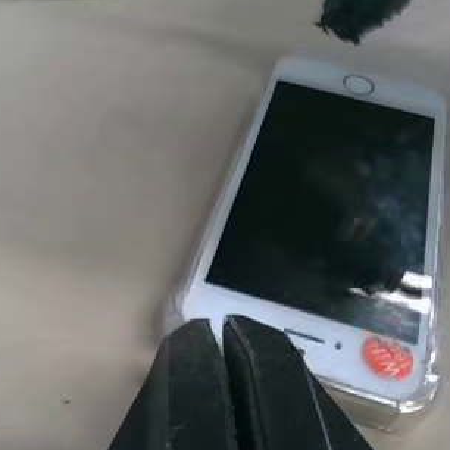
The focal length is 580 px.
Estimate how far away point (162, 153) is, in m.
0.176
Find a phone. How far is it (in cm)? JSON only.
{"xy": [321, 161], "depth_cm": 16.8}
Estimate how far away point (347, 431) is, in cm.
6.6
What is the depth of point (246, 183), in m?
0.159
